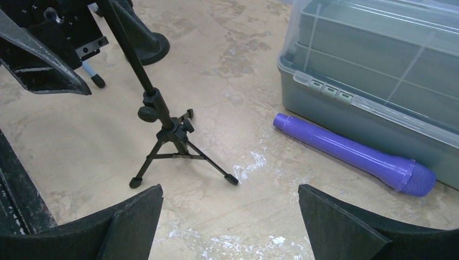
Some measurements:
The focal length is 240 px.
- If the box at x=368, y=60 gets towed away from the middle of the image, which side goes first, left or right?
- Right
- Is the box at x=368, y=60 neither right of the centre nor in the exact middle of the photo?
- No
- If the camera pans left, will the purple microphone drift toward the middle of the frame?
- No
